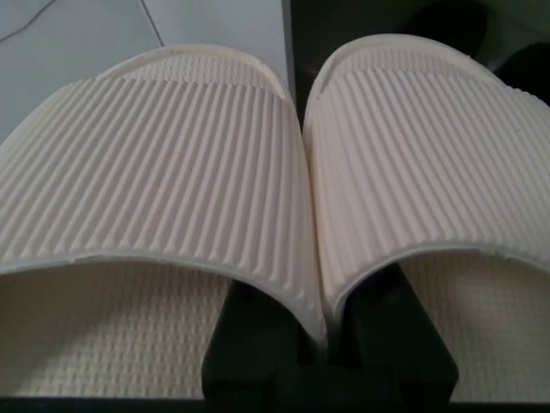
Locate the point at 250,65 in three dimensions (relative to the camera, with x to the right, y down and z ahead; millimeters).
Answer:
(-10, -59, 159)

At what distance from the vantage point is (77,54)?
1067 mm

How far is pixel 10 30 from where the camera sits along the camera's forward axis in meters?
1.137

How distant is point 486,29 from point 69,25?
112.5 cm

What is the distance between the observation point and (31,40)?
111.1 cm

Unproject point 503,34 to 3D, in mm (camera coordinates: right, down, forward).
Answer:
(293, -220, 473)

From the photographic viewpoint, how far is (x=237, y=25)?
0.408 metres

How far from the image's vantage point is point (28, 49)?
1100mm

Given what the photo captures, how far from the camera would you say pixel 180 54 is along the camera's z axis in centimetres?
15.4

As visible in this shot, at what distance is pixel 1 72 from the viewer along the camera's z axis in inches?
42.63

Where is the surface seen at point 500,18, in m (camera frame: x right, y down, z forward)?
(0.290, -0.242, 0.476)

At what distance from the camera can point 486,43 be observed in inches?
18.37

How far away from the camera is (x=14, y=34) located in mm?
1129
